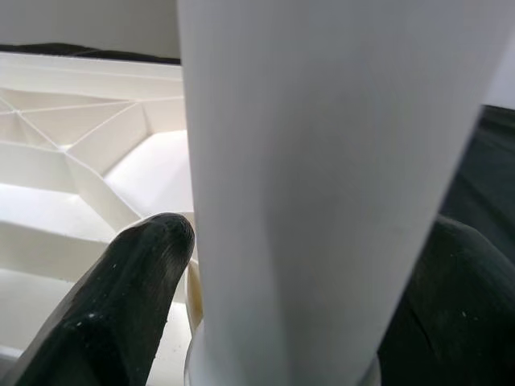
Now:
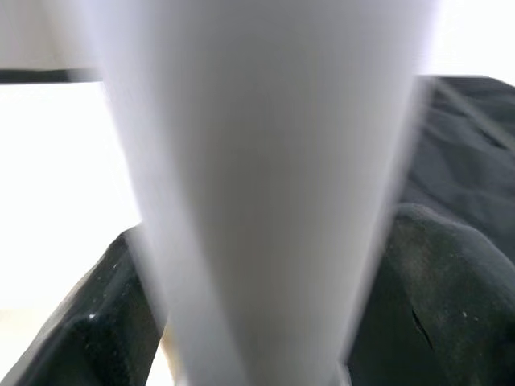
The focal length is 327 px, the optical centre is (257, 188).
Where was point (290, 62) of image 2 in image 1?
out of view
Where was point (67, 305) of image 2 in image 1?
on the gripper
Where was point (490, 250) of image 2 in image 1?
on the gripper
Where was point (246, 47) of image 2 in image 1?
out of view
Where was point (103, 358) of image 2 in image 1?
on the gripper
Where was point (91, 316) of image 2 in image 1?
on the gripper
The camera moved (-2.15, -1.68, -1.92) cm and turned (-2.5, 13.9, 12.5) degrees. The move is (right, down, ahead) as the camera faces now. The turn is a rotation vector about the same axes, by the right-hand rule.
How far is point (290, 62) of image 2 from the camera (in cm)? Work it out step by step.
Match in image 1: out of view, so can't triangulate
Depth by eye ≈ 5.6 cm
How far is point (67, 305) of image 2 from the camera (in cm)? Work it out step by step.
Match in image 1: it moves with the camera, so can't triangulate
Depth by eye ≈ 5.7 cm
